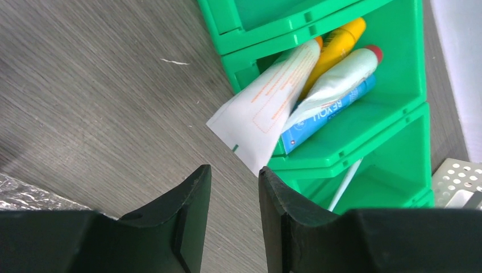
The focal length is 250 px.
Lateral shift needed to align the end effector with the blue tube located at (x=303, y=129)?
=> 6.8cm to the right
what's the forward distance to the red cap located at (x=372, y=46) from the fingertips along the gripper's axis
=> 15.9cm
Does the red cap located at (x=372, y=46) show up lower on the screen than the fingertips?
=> nope
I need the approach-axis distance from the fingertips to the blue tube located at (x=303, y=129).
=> 8.1cm
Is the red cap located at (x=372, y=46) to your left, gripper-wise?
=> nope
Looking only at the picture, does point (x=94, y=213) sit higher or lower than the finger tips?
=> lower
